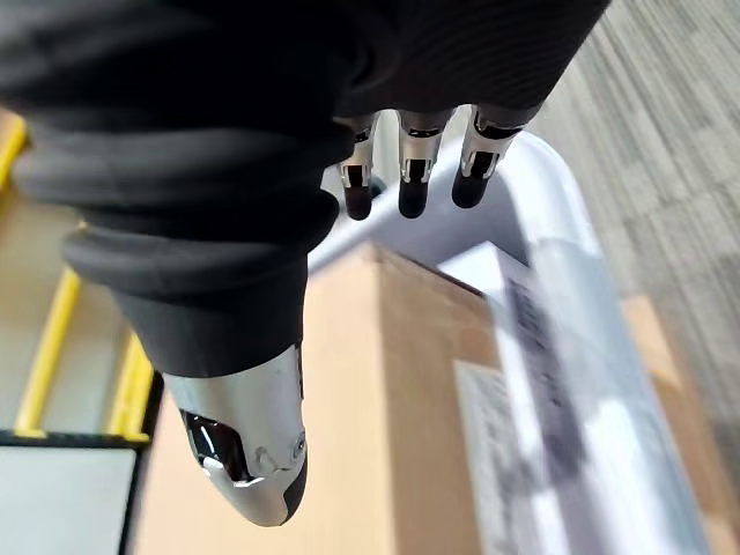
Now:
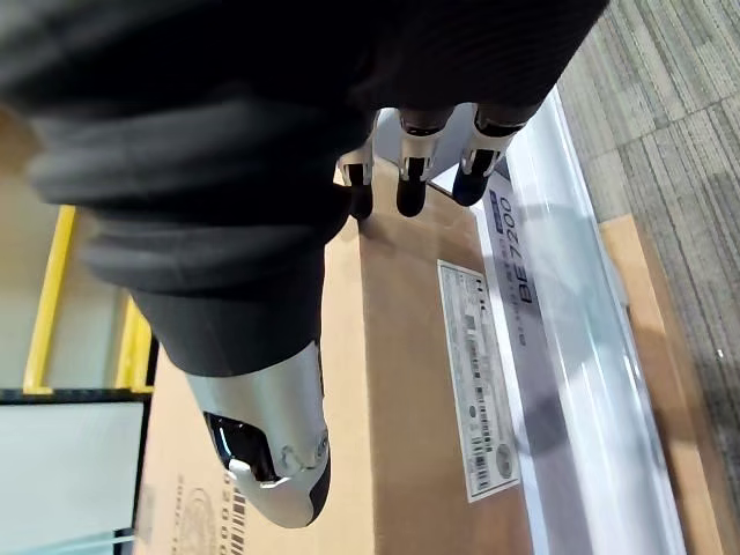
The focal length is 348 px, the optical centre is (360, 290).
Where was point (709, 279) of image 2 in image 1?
[728, 362]
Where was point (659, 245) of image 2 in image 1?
[672, 322]
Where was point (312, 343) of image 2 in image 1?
on the gripper
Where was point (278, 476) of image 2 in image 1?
on the gripper
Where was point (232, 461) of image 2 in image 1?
on the gripper
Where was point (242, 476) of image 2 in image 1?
on the gripper
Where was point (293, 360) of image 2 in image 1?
on the gripper
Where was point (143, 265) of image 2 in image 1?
on the gripper
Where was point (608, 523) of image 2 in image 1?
out of view
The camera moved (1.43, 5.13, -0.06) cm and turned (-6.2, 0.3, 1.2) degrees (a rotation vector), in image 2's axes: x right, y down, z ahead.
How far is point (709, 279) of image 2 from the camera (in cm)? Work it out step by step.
Same point in image 1: (728, 362)
Lens distortion: small
Without the rotation = (728, 362) rotated by (6.2, -0.3, -1.2) degrees = (720, 316)
Parallax in y = 316 - 279 = 37 px
Pixels from centre = 316 - 290 = 26 px
Depth = (focal length * move down - pixels from centre * move ahead) / parallax = (348 * 5.13 - 26 * (-0.06)) / 37 = (1785.24 - (-1.56)) / 37 = 1786.8 / 37 = 48.3 cm
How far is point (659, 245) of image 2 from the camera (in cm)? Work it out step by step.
Same point in image 1: (672, 322)
Lens distortion: small
Without the rotation = (672, 322) rotated by (6.2, -0.3, -1.2) degrees = (668, 278)
Parallax in y = 278 - 245 = 33 px
Pixels from centre = 278 - 290 = -12 px
Depth = (focal length * move down - pixels from centre * move ahead) / parallax = (348 * 5.13 - (-12) * (-0.06)) / 33 = (1785.24 - 0.72) / 33 = 1784.52 / 33 = 54.1 cm
